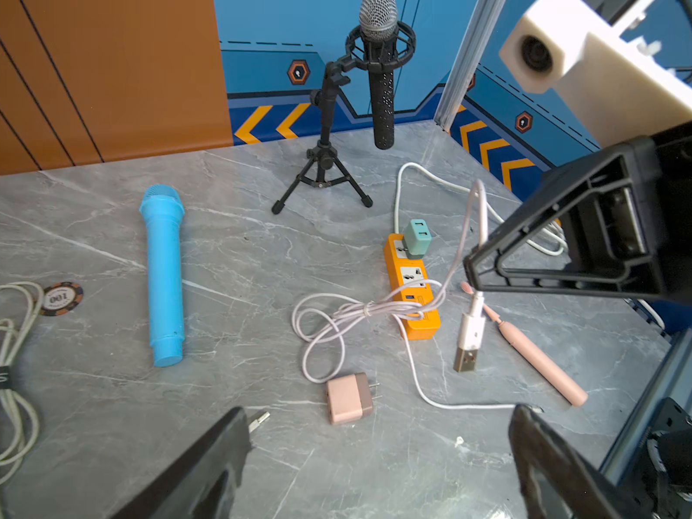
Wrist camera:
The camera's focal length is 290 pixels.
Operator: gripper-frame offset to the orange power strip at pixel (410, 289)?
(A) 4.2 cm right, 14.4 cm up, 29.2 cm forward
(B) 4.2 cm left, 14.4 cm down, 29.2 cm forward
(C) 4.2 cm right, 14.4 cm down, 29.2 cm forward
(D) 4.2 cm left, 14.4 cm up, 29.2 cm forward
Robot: C
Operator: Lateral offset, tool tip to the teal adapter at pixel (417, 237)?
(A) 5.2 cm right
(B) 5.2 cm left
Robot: A
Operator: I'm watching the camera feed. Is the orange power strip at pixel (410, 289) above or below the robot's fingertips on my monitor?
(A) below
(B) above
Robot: B
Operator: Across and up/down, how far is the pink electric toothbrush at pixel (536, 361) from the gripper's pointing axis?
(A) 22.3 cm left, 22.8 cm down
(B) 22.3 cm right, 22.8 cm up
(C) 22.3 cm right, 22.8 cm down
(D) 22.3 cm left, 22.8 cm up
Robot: C
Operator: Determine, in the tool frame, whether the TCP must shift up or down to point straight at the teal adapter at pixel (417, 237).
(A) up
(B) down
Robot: B
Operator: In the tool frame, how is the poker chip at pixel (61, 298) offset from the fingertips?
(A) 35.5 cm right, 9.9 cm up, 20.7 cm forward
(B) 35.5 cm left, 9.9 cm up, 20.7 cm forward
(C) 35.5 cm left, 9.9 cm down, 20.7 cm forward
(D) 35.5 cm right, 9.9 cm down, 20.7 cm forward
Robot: C
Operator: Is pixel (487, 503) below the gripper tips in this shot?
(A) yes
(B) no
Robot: A
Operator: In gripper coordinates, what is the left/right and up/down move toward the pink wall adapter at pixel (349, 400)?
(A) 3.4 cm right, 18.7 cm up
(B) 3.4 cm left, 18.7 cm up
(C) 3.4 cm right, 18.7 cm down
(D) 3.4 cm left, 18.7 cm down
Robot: D
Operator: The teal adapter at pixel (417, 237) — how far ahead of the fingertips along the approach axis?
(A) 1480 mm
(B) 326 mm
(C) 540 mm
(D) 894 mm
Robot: B
